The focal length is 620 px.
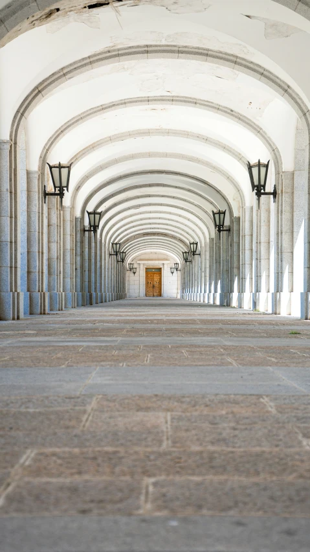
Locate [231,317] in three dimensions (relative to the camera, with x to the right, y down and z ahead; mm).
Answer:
(1766, 951, 14273)

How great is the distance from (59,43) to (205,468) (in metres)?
11.3

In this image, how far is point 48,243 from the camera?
19.2 meters

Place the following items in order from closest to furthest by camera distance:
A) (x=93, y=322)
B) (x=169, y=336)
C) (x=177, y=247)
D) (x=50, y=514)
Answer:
(x=50, y=514) < (x=169, y=336) < (x=93, y=322) < (x=177, y=247)

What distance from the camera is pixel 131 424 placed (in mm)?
2709

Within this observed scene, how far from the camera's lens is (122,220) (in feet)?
139

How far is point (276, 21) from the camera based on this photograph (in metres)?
11.2

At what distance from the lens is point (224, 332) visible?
8656 millimetres

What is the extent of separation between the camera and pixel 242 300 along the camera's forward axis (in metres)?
23.3

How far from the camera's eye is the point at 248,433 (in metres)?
2.53

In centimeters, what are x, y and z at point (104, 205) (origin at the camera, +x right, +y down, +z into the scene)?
(-270, -375, 3300)

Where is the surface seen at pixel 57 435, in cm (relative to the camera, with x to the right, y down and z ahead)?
(-40, 64, 250)

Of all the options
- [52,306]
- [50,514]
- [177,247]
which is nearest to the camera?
[50,514]

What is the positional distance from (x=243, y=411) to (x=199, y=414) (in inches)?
9.1

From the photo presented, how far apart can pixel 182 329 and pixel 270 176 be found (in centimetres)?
1183

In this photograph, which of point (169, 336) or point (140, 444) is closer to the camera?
point (140, 444)

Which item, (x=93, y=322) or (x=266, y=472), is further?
(x=93, y=322)

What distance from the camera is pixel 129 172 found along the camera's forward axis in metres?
27.2

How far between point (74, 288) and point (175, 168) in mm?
7605

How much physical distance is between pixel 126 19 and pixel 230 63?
282 cm

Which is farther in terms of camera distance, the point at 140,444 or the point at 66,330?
the point at 66,330

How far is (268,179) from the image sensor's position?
20.0 metres

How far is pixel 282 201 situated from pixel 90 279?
15.3m
